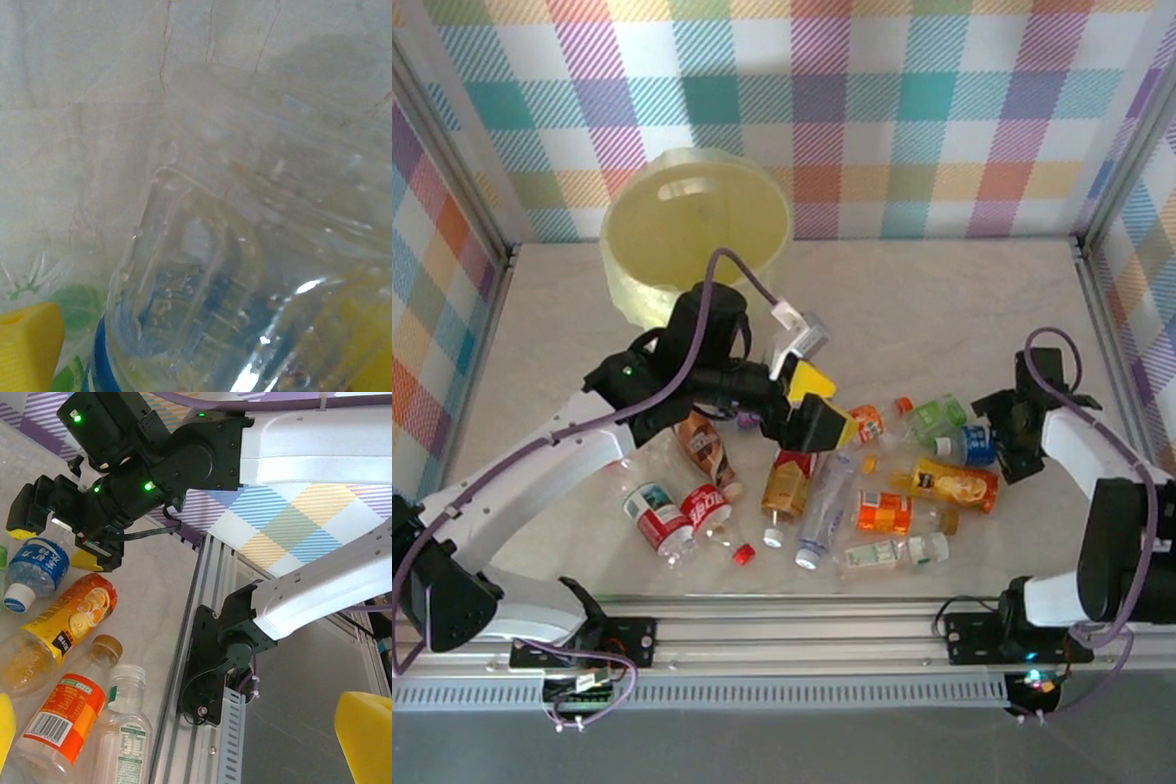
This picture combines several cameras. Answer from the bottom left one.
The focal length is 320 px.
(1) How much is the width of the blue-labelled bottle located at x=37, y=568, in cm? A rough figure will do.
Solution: ~6 cm
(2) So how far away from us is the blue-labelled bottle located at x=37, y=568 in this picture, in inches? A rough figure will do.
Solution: ~15 in
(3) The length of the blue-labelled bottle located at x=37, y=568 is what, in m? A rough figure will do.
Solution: ~0.10 m
